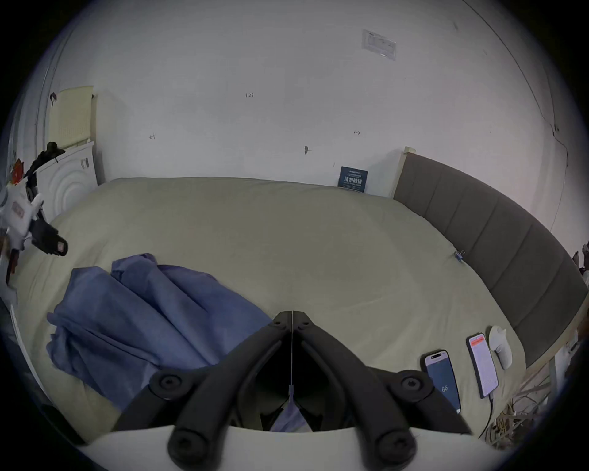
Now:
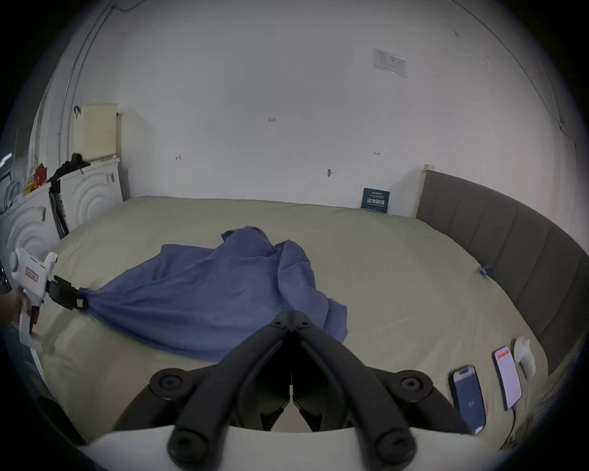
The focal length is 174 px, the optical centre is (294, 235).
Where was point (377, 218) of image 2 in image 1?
[354, 198]
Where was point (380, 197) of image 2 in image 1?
[357, 176]
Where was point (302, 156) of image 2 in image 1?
[280, 133]
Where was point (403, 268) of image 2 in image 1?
[376, 248]
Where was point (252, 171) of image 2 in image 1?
[228, 149]
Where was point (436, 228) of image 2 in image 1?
[413, 210]
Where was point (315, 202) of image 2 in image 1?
[291, 179]
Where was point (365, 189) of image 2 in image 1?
[343, 168]
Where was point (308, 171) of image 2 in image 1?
[285, 149]
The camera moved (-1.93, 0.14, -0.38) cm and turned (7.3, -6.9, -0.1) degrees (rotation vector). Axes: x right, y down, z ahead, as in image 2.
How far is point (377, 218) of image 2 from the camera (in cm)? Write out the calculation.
In image 1: (354, 198)
Lens distortion: too large to triangulate
Estimated depth ≈ 82.0 cm
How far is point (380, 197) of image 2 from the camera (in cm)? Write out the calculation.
In image 1: (357, 176)
Lens distortion: too large to triangulate
Estimated depth ≈ 97.3 cm
